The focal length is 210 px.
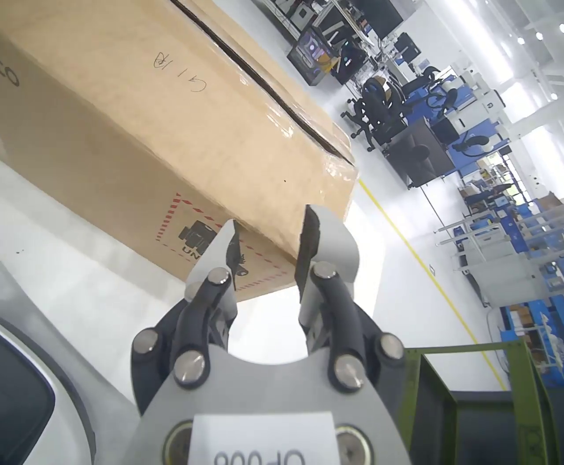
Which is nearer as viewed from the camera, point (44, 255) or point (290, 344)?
point (44, 255)

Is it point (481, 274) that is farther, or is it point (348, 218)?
point (481, 274)

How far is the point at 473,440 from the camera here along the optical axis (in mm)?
680

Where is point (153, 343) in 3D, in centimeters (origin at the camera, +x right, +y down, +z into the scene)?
(-3.8, 3.8, 6.9)

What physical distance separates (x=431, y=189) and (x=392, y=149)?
1.827 metres

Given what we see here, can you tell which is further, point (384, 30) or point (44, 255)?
point (384, 30)

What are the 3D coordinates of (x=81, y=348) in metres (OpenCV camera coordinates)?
(-0.170, 0.108, 0.184)

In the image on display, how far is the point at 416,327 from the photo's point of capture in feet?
5.799

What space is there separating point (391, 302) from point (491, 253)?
8.808 ft

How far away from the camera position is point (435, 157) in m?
2.907

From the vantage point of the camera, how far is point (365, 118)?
290.3 cm

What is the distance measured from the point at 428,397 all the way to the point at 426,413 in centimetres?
6.0

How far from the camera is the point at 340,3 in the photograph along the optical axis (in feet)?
7.695

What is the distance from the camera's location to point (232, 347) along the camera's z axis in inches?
10.39

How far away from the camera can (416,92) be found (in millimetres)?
2931

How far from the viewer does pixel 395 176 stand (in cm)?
311.6

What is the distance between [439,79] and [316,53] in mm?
1902

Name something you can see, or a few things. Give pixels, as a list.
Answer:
- cardboard (132,132)
